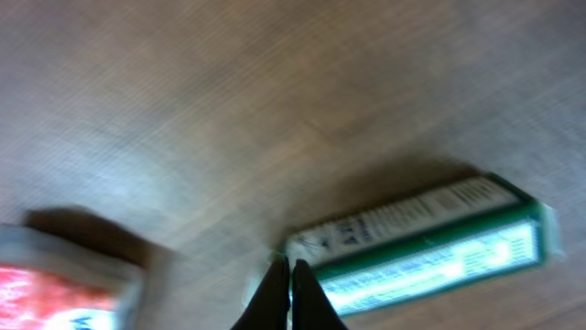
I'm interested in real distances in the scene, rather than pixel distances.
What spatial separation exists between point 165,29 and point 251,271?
0.389 ft

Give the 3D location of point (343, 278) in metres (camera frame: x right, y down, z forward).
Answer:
(0.019, 0.041, 0.105)

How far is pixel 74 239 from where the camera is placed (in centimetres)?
15.1

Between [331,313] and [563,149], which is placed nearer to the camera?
[331,313]

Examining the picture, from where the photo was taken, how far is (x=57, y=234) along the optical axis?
151mm

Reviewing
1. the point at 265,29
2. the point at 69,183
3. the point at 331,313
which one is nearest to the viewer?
the point at 331,313

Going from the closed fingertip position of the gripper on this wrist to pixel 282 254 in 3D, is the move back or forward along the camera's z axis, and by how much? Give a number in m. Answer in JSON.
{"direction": "forward", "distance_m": 0.043}

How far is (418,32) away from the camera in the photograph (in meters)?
0.120

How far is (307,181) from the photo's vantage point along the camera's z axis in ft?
0.446

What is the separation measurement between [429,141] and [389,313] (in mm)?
87

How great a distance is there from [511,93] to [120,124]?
172mm

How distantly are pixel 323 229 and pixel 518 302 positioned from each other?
0.102 meters

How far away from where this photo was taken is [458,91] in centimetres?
12.3

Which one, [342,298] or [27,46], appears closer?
[342,298]

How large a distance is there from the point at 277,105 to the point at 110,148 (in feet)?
0.271

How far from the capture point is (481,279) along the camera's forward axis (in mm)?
105

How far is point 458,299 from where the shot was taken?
0.142 m

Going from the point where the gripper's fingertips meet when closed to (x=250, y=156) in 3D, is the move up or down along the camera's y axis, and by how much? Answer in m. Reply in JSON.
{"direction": "up", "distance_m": 0.038}

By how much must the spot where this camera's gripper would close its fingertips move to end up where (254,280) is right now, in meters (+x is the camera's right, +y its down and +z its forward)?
(-0.018, 0.023, 0.053)

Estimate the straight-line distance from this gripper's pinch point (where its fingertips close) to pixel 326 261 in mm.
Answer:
21

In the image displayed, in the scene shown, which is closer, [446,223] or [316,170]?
[446,223]

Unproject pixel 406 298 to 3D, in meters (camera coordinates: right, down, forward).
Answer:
(0.042, 0.049, 0.107)

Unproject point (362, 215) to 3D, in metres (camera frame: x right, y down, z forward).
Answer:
(0.031, 0.022, 0.129)

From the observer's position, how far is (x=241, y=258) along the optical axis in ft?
0.480

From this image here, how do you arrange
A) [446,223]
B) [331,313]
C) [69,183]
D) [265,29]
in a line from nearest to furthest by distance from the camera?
[331,313] < [446,223] < [265,29] < [69,183]

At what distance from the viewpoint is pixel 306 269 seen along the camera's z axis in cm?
8.3
